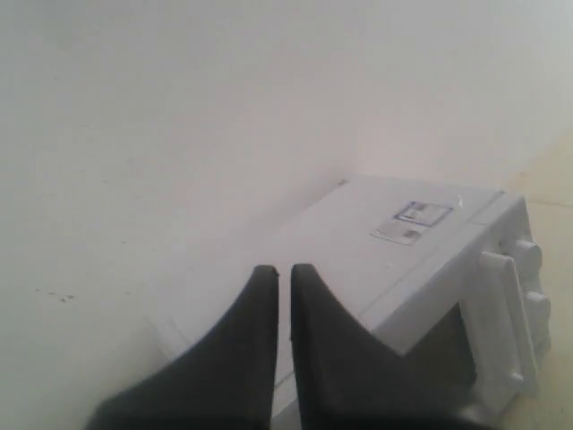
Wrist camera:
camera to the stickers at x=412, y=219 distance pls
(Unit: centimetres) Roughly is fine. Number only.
59

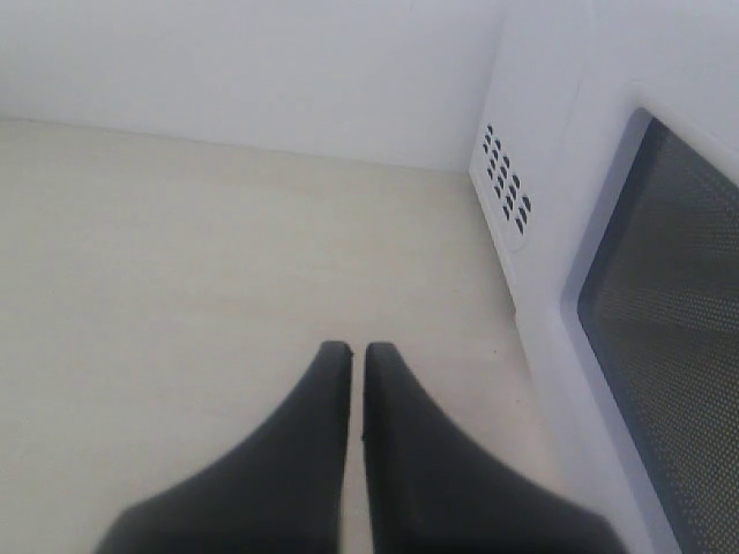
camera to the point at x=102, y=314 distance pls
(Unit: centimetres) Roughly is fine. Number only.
41

